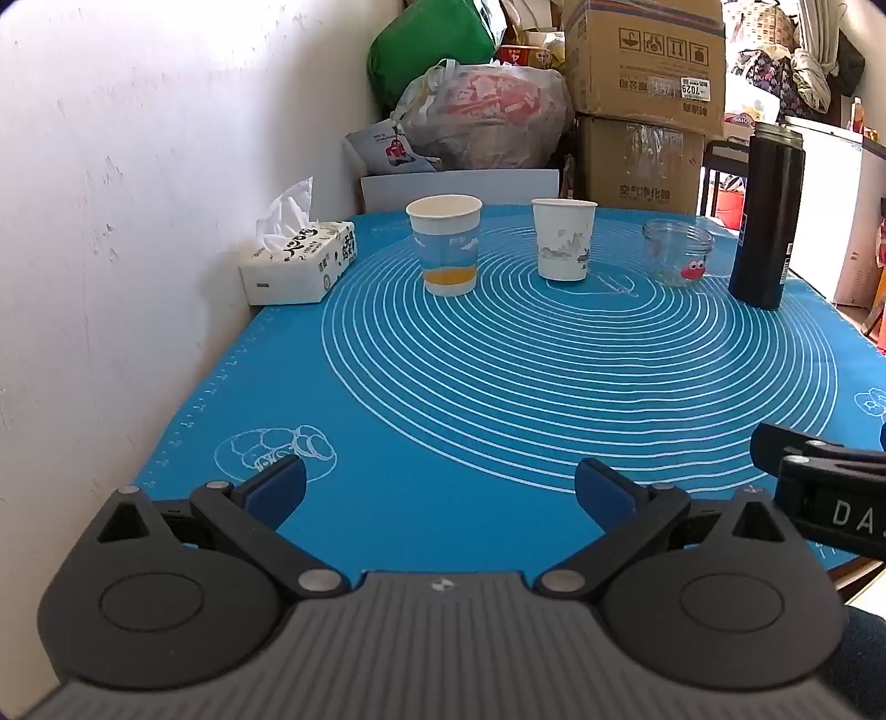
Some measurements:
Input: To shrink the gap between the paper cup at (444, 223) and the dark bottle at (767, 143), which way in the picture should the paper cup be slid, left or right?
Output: Right.
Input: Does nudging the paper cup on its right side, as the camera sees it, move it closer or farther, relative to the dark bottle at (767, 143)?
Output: Farther.
